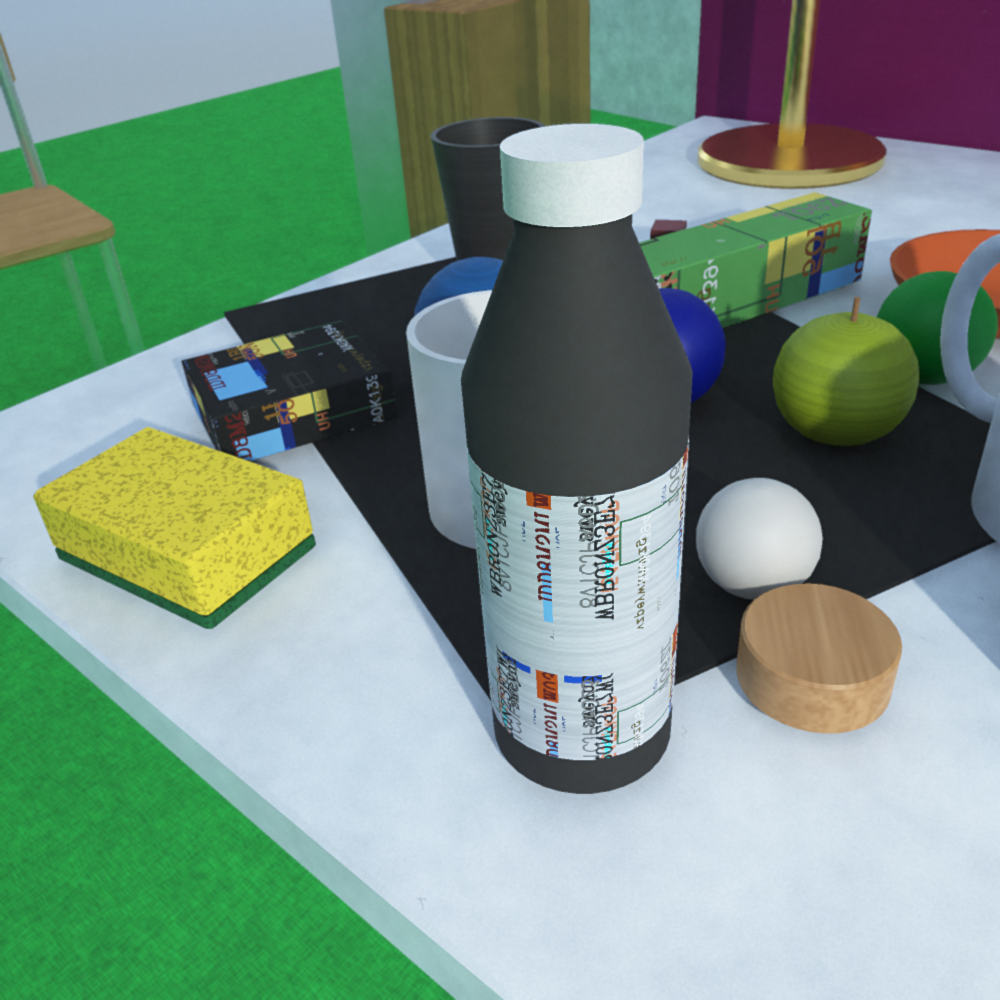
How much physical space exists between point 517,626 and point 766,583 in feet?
0.367

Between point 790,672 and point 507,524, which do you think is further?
point 790,672

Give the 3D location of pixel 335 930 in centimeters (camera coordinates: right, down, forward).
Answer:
(-19.1, 50.0, 110.3)

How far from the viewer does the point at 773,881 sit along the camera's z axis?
0.833 feet

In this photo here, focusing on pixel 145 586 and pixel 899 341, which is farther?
pixel 899 341

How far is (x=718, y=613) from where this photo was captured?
337 millimetres

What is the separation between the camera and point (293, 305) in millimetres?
593

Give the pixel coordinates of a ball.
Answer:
(758,537)

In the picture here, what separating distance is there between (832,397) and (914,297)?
8.5cm

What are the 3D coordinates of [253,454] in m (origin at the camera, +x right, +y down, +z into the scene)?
(-0.114, -0.021, 0.441)

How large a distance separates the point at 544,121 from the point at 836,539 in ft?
7.403

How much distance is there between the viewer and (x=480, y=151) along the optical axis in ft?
1.734

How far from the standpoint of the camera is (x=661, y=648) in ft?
0.843

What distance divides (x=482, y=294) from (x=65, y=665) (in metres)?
1.356

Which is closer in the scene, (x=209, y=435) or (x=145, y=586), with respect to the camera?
(x=145, y=586)

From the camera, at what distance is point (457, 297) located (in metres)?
0.378

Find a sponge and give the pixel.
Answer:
[178,524]

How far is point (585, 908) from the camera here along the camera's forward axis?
0.251 m

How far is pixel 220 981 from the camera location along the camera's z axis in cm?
106.2
